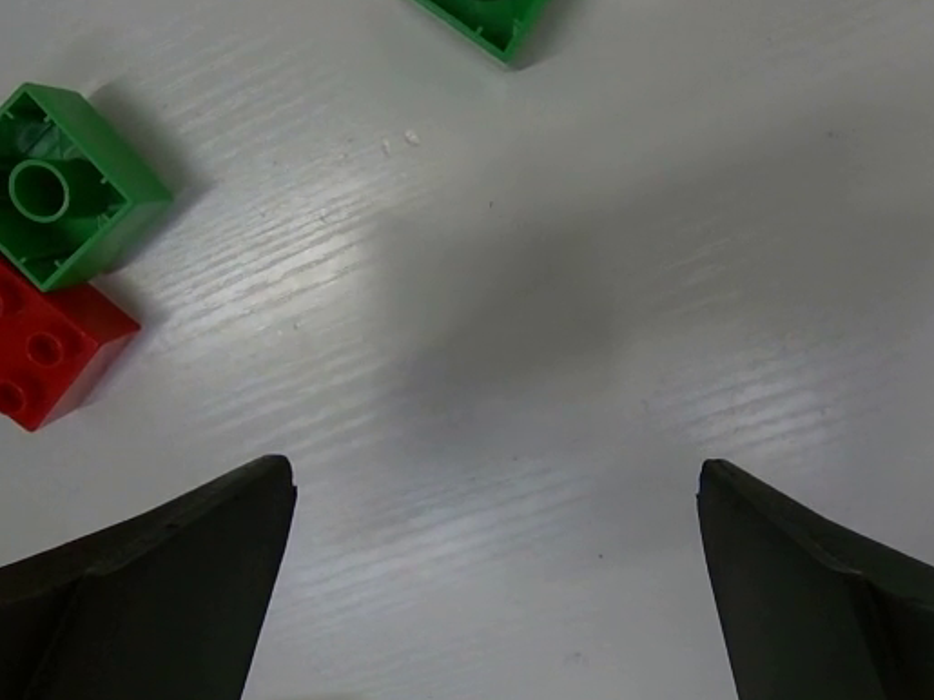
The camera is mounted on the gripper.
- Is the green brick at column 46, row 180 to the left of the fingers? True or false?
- True.
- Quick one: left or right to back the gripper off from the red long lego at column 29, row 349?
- Right.
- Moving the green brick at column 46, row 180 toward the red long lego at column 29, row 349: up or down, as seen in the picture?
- Down.
